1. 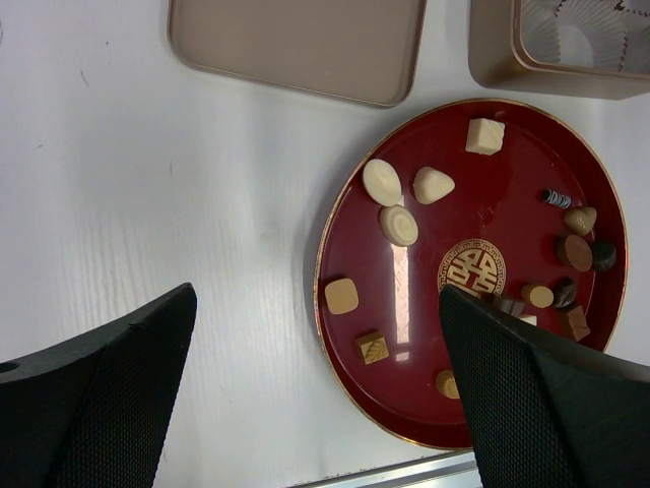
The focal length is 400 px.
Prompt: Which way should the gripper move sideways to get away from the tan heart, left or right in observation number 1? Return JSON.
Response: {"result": "left"}

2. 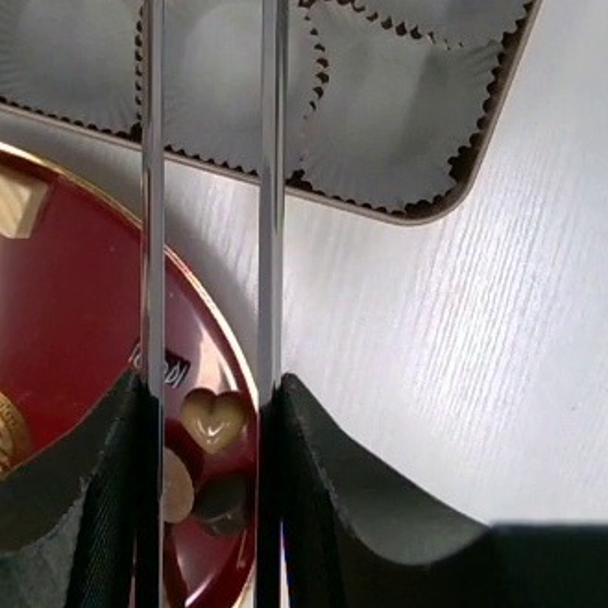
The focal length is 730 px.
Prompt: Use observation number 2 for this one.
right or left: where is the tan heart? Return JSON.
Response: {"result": "left"}

